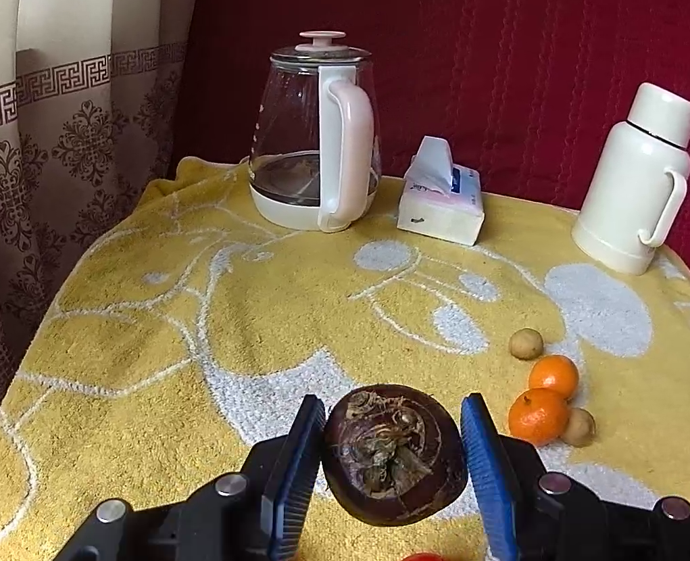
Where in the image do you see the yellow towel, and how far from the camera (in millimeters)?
[140,340], 289 millimeters

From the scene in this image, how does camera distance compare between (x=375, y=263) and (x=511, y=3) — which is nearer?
(x=375, y=263)

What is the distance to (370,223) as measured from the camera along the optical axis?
0.466 metres

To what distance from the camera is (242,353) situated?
11.47 inches

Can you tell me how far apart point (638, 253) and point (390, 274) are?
0.337 m

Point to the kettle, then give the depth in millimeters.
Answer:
[319, 157], 391 millimeters

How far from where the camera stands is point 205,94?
0.939 metres

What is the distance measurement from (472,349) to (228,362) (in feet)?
0.619

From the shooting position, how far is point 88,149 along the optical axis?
0.579 metres

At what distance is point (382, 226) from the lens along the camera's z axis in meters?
0.466

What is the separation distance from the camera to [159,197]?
0.460 metres

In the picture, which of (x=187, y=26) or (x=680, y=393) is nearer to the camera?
(x=680, y=393)

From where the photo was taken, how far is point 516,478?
0.242 ft

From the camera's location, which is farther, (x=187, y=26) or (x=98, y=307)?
(x=187, y=26)

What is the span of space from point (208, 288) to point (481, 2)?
0.898m

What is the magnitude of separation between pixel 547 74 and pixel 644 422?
2.830 ft

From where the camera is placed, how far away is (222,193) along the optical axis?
18.60 inches

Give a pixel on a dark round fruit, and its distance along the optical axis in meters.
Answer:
(395, 456), 0.099 meters

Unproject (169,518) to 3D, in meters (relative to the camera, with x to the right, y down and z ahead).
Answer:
(-0.038, 0.049, 0.072)

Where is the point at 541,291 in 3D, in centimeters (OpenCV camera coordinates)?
(20.0, 1.0, 39.1)
